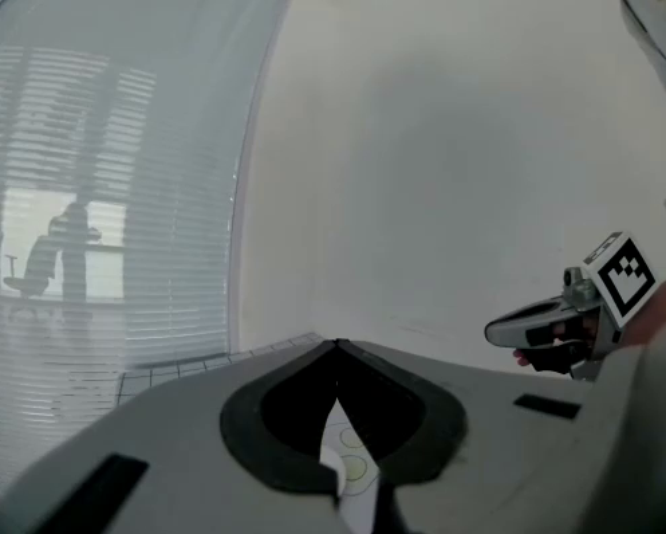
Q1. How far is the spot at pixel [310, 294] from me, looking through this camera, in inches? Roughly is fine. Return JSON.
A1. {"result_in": 28}

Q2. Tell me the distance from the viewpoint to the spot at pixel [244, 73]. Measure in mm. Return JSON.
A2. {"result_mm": 438}

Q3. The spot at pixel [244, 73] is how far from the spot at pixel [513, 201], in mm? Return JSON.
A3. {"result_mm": 821}

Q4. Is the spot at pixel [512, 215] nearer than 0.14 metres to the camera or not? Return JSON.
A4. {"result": false}

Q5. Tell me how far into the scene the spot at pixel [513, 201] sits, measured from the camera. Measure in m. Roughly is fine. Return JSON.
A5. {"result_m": 0.32}

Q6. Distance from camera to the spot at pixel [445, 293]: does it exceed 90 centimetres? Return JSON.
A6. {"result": false}

